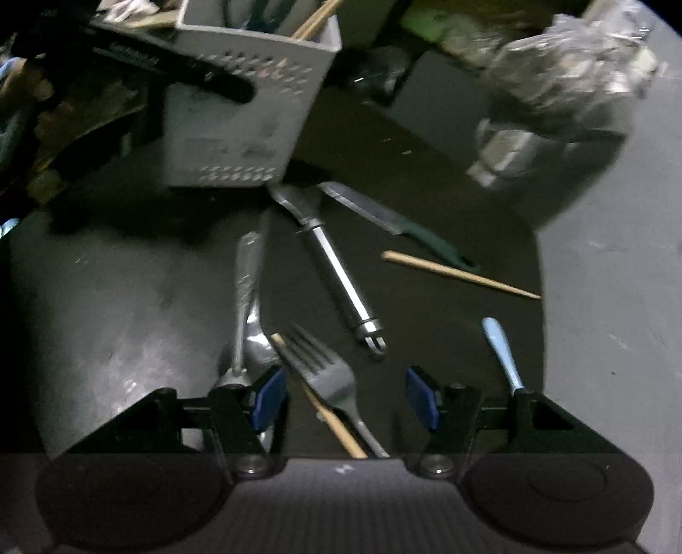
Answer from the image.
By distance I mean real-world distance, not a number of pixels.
the point at (437, 362) / the point at (115, 247) distance: 26.5 cm
farther one between the point at (127, 313) and the point at (437, 362): the point at (437, 362)
direct distance the point at (127, 359)–the point at (385, 440): 17.0 cm
far object the point at (149, 187) vs the point at (115, 247): the point at (149, 187)
the point at (127, 359) range from camera: 15.1 cm
viewer distance to the point at (385, 440): 19.3 cm
